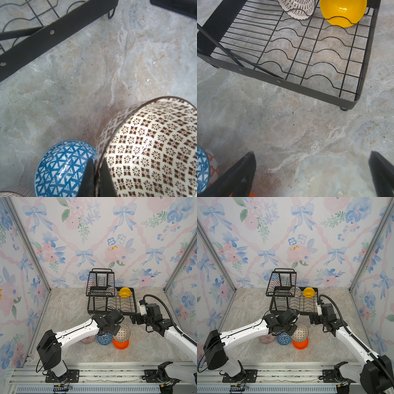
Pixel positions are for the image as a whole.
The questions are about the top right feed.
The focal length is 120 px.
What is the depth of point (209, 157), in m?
0.213
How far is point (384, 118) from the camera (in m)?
0.250
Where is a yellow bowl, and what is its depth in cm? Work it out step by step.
Pixel: (343, 4)
Edges: (320, 4), (366, 4)
Apparent size = 366 − 320 = 46 px
Actual size ≈ 11.0 cm
Distance = focal length × actual size / apparent size = 120 × 11.0 / 46 = 28.7 cm
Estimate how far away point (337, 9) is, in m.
0.319
